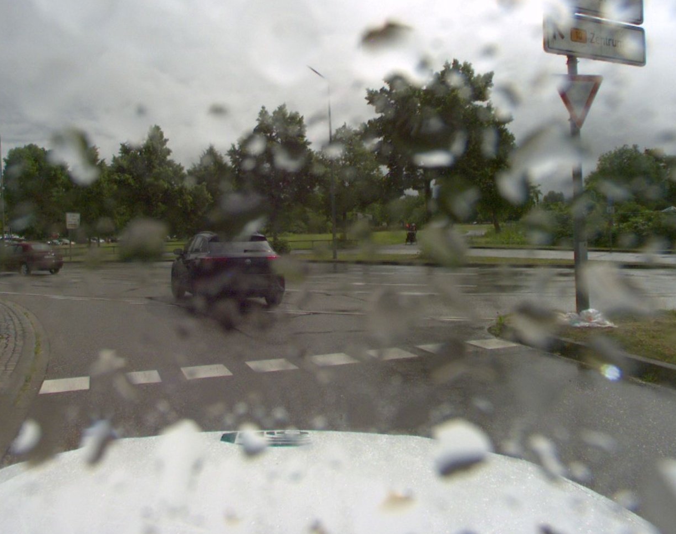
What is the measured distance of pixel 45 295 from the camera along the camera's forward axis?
1323cm

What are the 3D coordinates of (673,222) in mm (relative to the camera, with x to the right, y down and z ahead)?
(16778, -2408, 30397)

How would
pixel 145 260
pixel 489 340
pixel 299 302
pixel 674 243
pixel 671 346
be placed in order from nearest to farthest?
1. pixel 671 346
2. pixel 489 340
3. pixel 299 302
4. pixel 674 243
5. pixel 145 260

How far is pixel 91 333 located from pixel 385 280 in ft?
33.8

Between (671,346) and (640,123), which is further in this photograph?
(640,123)

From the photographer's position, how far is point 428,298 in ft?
40.4

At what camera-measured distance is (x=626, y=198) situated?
80491 millimetres

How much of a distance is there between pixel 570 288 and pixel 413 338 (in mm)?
7846

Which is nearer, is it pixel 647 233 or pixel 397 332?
pixel 397 332

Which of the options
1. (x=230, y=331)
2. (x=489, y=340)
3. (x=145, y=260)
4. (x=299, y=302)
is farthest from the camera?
(x=145, y=260)

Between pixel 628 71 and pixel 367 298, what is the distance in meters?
6.40

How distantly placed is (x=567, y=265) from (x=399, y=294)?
1159 cm

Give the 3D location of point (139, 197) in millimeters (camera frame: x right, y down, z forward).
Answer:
(-14344, -4881, 36659)

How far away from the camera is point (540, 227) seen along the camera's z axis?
39114 mm

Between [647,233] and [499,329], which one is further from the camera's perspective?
[647,233]

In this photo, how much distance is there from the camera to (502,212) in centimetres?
5682

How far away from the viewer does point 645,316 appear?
834 cm

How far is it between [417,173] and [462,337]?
21716mm

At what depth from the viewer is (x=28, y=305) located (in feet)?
36.4

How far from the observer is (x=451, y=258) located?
87.7 feet

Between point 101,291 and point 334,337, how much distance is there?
9.09 meters

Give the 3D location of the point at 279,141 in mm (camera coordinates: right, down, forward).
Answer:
(-3777, -7639, 32428)

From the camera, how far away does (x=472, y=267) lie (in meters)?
23.6
